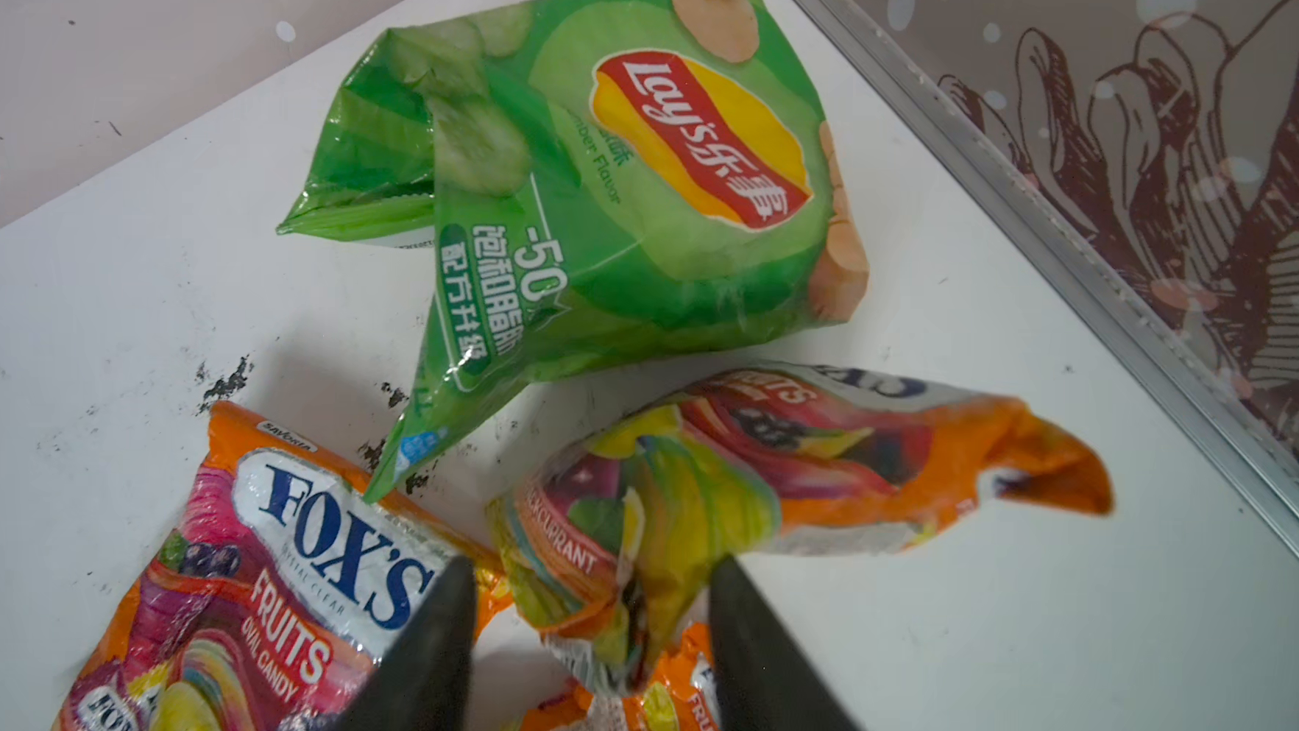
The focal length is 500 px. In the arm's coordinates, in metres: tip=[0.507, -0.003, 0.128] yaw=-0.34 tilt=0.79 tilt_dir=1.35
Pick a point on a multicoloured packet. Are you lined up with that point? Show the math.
Multicoloured packet: pixel (263, 614)
Spot straight below the gripper: (619, 521)
Error right in the picture ≈ -0.119 m
Error up in the picture ≈ -0.025 m
Picture right, in the arm's axes = (cos(yaw), sin(yaw)) = (cos(-0.34), sin(-0.34)) = (0.943, -0.333)
Picture up, in the arm's axes = (-sin(yaw), cos(yaw)) = (0.333, 0.943)
Move = error right · picture right + error up · picture up = -0.119 · (0.943, -0.333) + (-0.025) · (0.333, 0.943) = (-0.121, 0.016) m
New position = tip + move = (0.507, -0.003) + (-0.121, 0.016) = (0.386, 0.013) m
Distance to move = √((-0.121)² + 0.016²) = 0.122 m
Lined up (within 0.02 m)? 0.122 ≥ 0.02, so no
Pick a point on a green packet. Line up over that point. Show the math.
Green packet: pixel (596, 132)
Spot straight below the gripper: (619, 521)
Error right in the picture ≈ 0.002 m
Error up in the picture ≈ 0.103 m
Picture right, in the arm's axes = (cos(yaw), sin(yaw)) = (cos(-0.34), sin(-0.34)) = (0.943, -0.333)
Picture up, in the arm's axes = (-sin(yaw), cos(yaw)) = (0.333, 0.943)
Move = error right · picture right + error up · picture up = 0.002 · (0.943, -0.333) + 0.103 · (0.333, 0.943) = (0.036, 0.096) m
New position = tip + move = (0.507, -0.003) + (0.036, 0.096) = (0.543, 0.093) m
Distance to move = √(0.036² + 0.096²) = 0.103 m
Already lined up (within 0.02 m)? 0.103 ≥ 0.02, so no
